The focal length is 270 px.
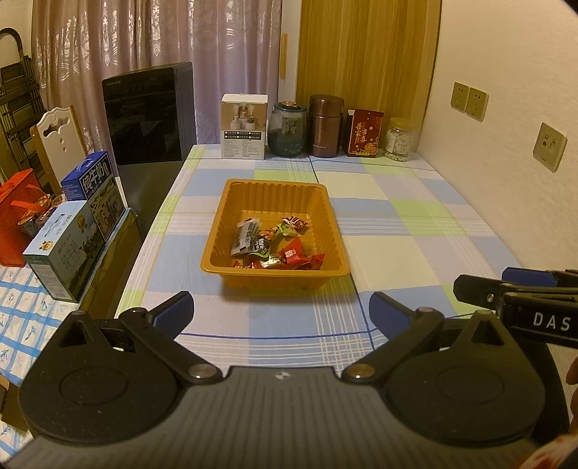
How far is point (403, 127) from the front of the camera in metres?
0.814

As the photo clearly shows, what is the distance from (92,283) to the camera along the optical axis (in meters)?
0.722

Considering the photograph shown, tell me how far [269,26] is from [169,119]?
3.155 feet

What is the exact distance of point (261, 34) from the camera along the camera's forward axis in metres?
1.318

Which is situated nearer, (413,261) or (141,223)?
(413,261)

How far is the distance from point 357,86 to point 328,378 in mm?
942

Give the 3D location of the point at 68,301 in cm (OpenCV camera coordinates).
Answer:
(-66.2, 22.7, 62.5)

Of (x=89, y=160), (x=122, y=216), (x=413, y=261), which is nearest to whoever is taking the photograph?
(x=413, y=261)

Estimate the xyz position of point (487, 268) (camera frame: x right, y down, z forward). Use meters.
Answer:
(0.458, 0.088, 0.469)

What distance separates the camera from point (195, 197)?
62.6cm

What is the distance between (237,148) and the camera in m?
0.784

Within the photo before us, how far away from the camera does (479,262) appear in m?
0.486

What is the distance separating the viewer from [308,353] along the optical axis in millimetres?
342

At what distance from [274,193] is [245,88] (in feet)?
4.045

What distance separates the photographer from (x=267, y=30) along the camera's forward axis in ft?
4.263

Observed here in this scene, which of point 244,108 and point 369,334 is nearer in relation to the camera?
point 369,334

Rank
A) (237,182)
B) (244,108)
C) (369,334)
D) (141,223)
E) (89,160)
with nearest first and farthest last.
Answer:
(369,334) < (237,182) < (244,108) < (89,160) < (141,223)

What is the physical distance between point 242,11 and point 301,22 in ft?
2.881

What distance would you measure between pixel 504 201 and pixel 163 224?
84.6cm

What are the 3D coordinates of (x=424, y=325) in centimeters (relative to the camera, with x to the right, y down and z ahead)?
(4.8, 3.3, 7.8)

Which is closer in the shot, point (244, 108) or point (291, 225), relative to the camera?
point (291, 225)

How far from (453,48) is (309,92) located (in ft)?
1.790

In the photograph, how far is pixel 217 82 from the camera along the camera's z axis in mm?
1504
